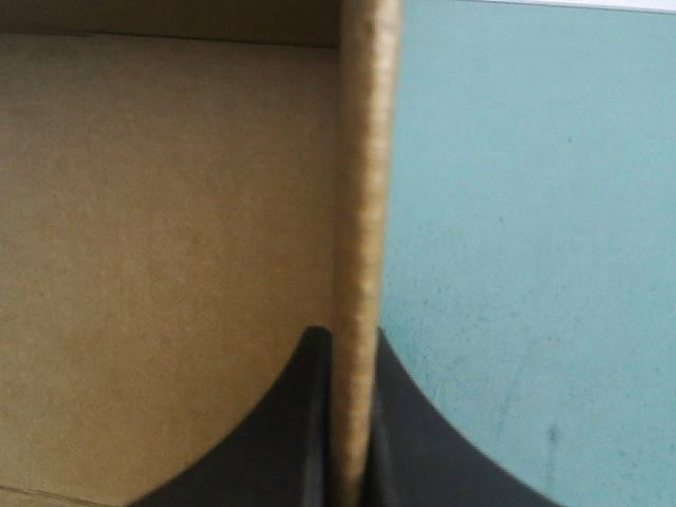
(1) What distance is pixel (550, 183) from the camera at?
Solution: 38.6 cm
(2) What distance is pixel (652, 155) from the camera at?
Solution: 38.8 cm
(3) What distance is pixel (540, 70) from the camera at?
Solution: 42.7 cm
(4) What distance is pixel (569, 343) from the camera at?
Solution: 34.0 cm
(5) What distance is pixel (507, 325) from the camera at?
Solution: 34.8 cm
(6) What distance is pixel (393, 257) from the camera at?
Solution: 37.3 cm
